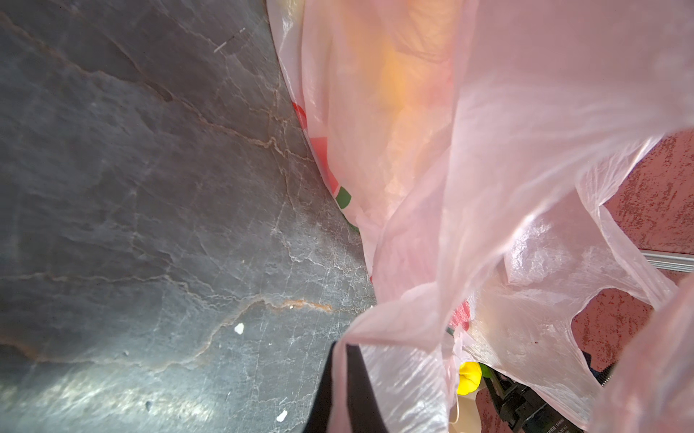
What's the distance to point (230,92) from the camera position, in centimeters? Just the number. 13.5
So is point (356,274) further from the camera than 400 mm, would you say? no
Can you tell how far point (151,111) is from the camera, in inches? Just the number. 4.3
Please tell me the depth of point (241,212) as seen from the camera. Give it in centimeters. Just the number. 14.4
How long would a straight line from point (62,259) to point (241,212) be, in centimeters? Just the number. 7.2
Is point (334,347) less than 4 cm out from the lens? no
